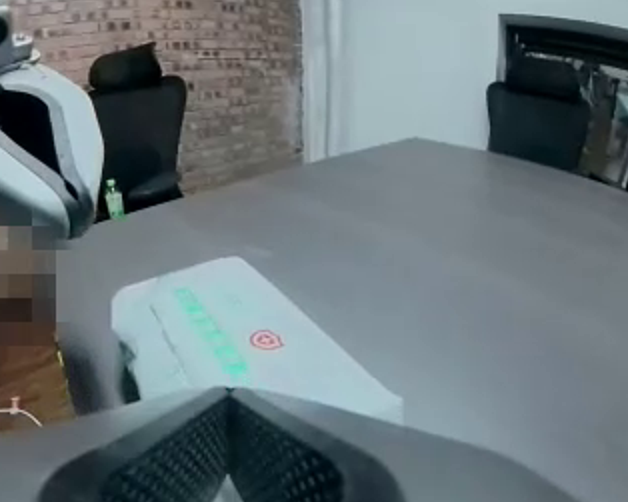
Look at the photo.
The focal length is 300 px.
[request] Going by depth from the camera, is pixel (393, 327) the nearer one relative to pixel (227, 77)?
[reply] yep
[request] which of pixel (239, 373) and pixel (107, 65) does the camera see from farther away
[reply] pixel (107, 65)
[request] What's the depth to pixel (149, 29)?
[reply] 1.173 m
